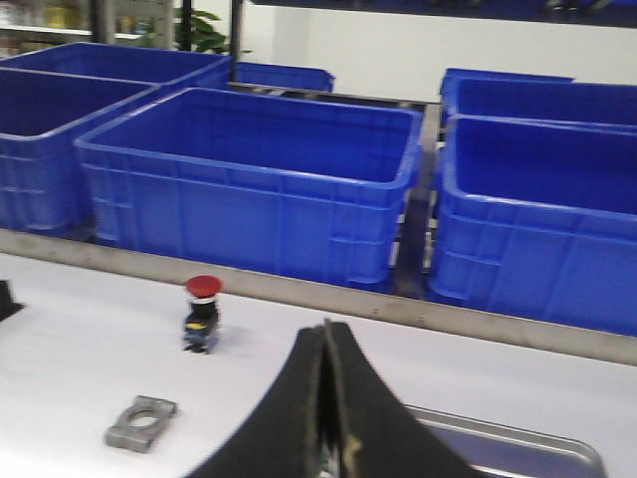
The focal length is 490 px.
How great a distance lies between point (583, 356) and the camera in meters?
0.550

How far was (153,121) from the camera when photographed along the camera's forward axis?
76.0cm

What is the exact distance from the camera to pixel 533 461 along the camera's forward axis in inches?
16.10

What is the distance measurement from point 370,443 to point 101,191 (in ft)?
2.129

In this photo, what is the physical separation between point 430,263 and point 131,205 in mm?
389

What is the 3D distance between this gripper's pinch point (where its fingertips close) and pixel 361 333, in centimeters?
46.5

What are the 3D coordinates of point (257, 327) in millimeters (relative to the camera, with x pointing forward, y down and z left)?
(574, 116, 77)

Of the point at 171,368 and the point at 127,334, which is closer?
the point at 171,368

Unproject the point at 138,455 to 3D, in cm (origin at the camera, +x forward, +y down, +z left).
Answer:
(39.7, 18.3, 14.8)

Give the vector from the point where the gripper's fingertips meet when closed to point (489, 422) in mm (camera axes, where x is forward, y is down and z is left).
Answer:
(323, 142, -148)

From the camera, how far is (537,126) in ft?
2.322

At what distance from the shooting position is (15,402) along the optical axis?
441mm

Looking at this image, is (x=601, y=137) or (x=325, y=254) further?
(x=601, y=137)

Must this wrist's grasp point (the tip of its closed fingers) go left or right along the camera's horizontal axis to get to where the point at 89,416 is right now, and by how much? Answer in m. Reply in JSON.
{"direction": "left", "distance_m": 0.205}

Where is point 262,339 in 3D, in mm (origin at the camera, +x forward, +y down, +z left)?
(554, 125, 69)

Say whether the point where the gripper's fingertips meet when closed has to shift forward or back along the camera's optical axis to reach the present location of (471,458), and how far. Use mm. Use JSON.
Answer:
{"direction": "forward", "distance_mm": 291}

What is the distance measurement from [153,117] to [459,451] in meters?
0.625

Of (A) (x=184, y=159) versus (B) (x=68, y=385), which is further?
(A) (x=184, y=159)

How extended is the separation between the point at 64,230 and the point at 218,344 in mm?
326

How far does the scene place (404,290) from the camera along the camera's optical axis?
0.595m

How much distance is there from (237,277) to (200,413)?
215 millimetres

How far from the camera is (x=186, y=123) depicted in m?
0.840

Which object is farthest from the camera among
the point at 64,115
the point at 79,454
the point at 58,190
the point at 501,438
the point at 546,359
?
the point at 64,115

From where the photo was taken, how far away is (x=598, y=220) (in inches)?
19.25

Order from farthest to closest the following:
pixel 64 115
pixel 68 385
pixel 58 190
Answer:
pixel 64 115 → pixel 58 190 → pixel 68 385

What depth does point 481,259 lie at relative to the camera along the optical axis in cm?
54.2

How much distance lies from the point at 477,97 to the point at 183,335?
70.3 centimetres
